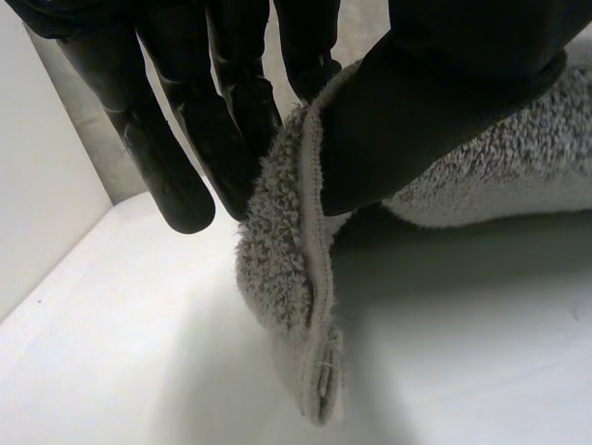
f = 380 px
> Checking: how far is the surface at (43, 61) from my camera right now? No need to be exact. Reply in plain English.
557mm or so.
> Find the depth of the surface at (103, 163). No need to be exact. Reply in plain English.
I'd estimate 626mm.
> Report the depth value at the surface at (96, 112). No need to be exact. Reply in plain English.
That's 597mm.
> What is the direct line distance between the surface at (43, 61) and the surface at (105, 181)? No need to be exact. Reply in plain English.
I get 195mm.
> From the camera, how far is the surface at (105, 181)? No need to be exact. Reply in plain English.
I'd estimate 637mm.
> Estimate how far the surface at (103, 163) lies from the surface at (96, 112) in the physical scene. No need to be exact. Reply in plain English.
I get 81mm.
